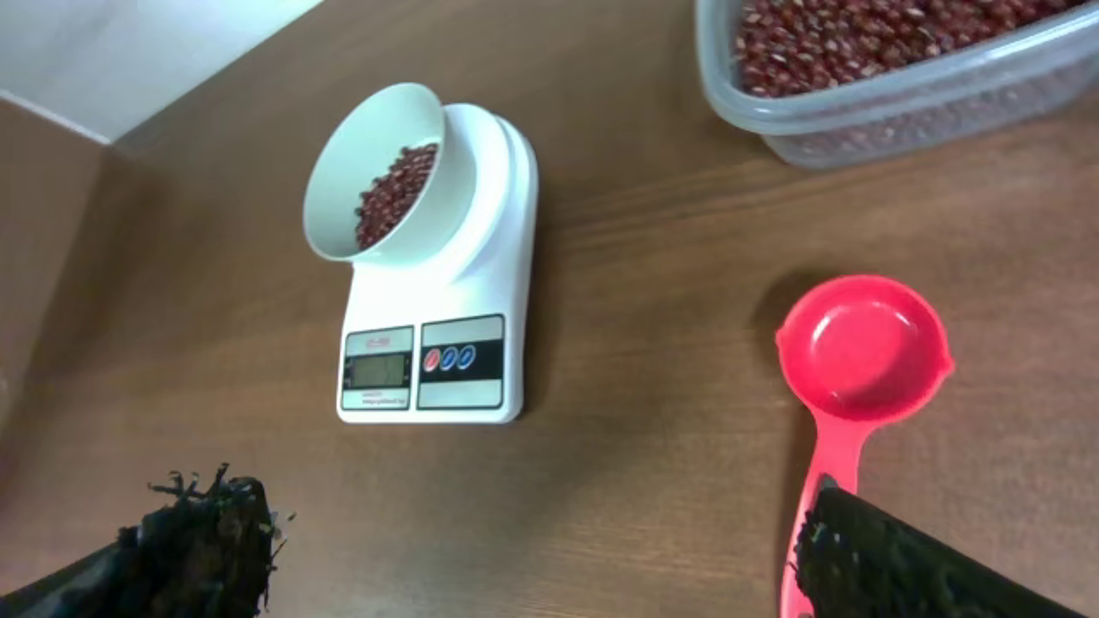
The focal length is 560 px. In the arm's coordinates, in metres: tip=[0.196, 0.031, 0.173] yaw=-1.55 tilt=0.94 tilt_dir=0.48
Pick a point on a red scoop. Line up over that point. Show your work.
Red scoop: at (864, 354)
Spot straight below the gripper: (767, 525)
Gap right in the picture ~ 0.050 m
Gap up in the picture ~ 0.065 m
Picture right, in the arm's axes = (cos(yaw), sin(yaw)) = (cos(-1.55), sin(-1.55)) = (0.021, -1.000)
Picture up, in the arm's axes = (-sin(yaw), cos(yaw)) = (1.000, 0.021)
Move = gap right * picture right + gap up * picture up = 0.050 * (0.021, -1.000) + 0.065 * (1.000, 0.021) = (0.066, -0.049) m
Goal = tip + move = (0.196, 0.031) + (0.066, -0.049) = (0.262, -0.018) m
Length of the move = sqrt(0.066**2 + (-0.049)**2) = 0.082 m
Lined up already (within 0.02 m)? 0.082 >= 0.02, so no
